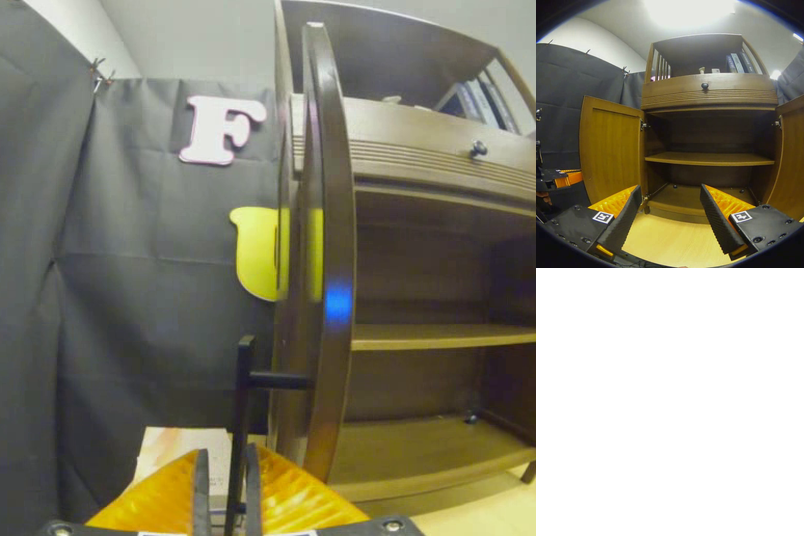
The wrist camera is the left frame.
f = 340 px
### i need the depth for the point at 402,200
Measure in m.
roughly 0.51 metres

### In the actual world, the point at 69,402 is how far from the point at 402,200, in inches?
roughly 41 inches

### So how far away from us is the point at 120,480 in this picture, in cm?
roughly 80 centimetres

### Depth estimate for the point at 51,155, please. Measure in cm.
roughly 82 centimetres

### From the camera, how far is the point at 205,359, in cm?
roughly 98 centimetres

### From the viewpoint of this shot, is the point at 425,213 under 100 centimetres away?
yes

